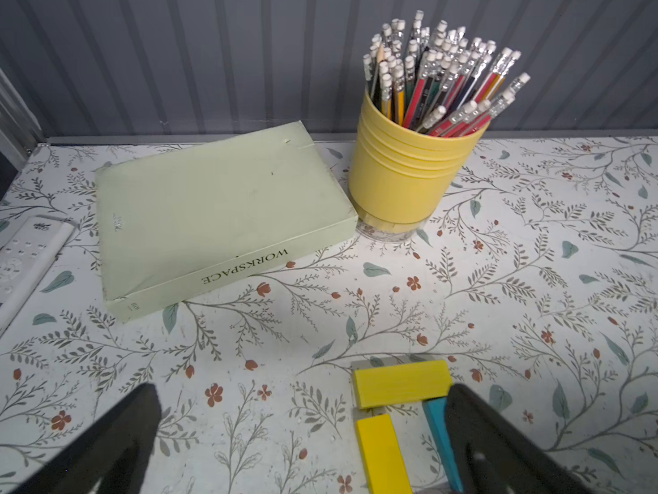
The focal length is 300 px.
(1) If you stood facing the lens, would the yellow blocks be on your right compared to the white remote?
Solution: no
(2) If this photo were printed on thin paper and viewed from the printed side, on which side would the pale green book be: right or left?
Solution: left
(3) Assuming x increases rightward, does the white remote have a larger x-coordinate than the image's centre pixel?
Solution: no
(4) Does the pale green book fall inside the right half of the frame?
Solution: no
